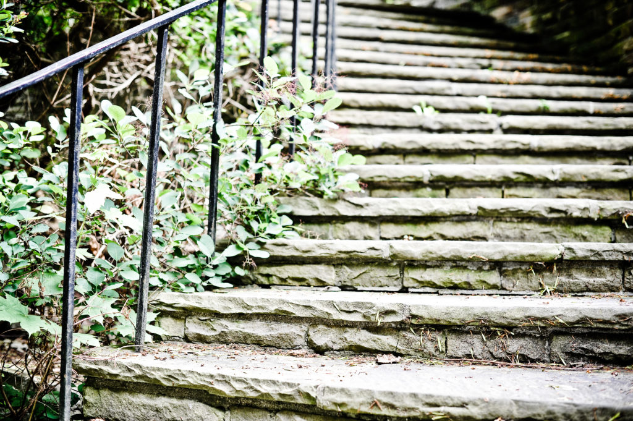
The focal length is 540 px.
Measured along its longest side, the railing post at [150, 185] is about 0.89 m.
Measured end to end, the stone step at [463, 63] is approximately 1.68 m.
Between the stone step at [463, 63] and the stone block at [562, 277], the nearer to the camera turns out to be the stone block.
